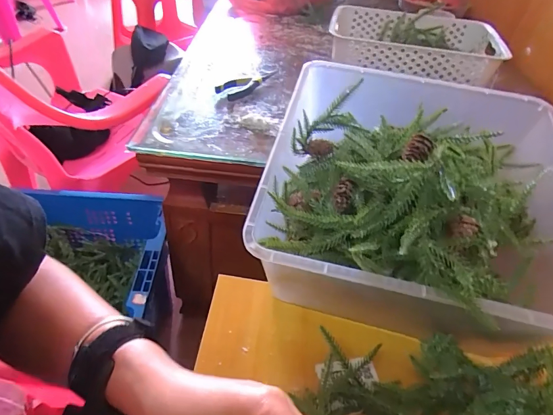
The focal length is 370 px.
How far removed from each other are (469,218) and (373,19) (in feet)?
2.17

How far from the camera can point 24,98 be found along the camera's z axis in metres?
0.57

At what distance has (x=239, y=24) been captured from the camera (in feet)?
3.87

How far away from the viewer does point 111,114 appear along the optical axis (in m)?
0.72

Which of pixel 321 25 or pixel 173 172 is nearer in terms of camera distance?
pixel 173 172

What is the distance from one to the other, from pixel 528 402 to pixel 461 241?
0.13 metres

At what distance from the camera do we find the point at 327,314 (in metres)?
0.43

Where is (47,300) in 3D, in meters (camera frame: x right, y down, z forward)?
(-0.178, 0.072, 0.281)

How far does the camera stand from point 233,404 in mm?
197

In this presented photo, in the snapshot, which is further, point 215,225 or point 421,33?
point 421,33

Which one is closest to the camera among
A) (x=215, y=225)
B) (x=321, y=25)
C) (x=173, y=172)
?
(x=173, y=172)

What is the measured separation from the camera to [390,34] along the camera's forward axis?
0.82 metres

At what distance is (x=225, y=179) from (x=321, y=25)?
28.11 inches

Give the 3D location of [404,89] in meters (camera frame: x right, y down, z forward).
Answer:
(0.166, -0.156, 0.491)

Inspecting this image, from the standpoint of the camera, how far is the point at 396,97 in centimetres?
50.7

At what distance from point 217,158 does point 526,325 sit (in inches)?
16.61

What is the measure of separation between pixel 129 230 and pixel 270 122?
1.550 ft

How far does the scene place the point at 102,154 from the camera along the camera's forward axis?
1028 millimetres

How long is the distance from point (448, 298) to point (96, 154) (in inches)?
39.52

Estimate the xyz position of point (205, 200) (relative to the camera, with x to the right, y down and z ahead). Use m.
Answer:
(-0.131, -0.013, 0.673)

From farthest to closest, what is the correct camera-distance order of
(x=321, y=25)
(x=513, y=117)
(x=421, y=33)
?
(x=321, y=25) > (x=421, y=33) > (x=513, y=117)

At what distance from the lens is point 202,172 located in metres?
0.60

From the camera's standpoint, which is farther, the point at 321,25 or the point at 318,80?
the point at 321,25
